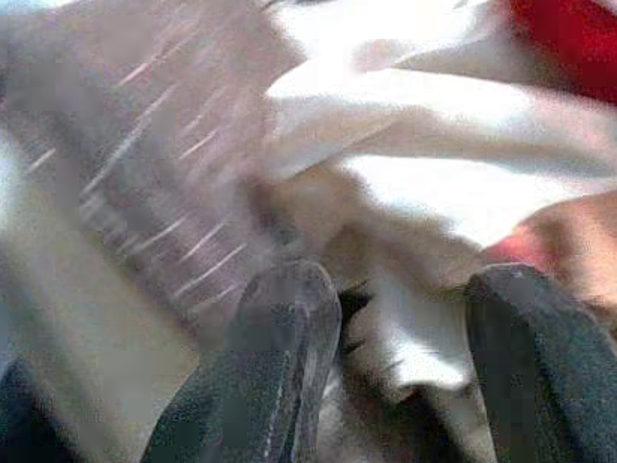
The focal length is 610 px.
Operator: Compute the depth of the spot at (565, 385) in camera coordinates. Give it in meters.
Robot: About 0.063 m.
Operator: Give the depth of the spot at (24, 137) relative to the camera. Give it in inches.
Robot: About 11.9 in.
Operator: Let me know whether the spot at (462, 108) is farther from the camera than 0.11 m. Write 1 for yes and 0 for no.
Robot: 1
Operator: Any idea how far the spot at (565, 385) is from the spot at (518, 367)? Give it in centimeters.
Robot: About 1.2 cm.
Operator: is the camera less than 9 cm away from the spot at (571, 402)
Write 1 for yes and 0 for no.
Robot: 1
